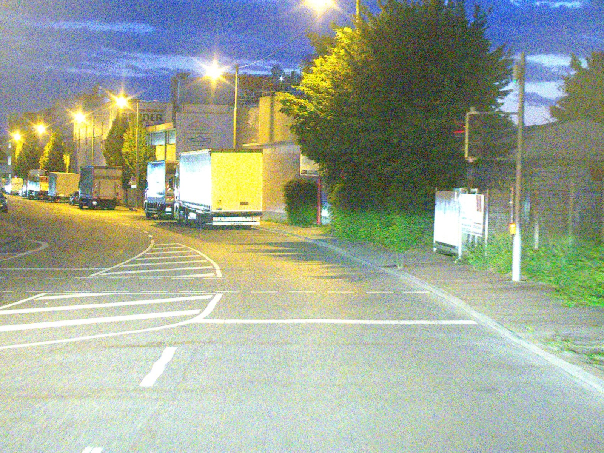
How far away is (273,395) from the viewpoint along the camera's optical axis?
10871mm

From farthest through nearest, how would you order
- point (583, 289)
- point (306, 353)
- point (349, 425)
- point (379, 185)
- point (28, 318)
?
point (379, 185) > point (583, 289) > point (28, 318) > point (306, 353) > point (349, 425)

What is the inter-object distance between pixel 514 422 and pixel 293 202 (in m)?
63.1

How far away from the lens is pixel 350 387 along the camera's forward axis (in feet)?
37.5

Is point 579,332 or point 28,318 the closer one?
point 579,332

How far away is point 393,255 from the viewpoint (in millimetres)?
39164

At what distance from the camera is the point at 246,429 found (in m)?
9.24

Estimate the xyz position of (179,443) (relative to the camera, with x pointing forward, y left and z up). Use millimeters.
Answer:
(8564, 813, -1427)

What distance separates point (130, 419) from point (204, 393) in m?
1.57

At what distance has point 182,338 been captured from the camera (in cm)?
1535

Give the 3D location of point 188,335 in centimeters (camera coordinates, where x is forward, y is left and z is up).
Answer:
(1579, 138, -132)

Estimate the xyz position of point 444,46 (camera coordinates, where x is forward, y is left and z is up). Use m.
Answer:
(38.89, -4.28, 5.36)

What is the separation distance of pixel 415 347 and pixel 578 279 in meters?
6.81

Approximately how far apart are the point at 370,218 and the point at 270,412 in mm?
36711

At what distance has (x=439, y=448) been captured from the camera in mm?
8372

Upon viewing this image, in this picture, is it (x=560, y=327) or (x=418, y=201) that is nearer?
(x=560, y=327)

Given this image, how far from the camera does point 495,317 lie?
17734 millimetres

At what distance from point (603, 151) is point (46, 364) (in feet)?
105

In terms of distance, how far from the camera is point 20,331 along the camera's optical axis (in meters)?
16.1

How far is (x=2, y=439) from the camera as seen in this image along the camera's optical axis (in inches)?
337

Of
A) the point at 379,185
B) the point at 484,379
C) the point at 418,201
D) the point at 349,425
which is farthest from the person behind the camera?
the point at 379,185

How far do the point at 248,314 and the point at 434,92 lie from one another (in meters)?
20.3
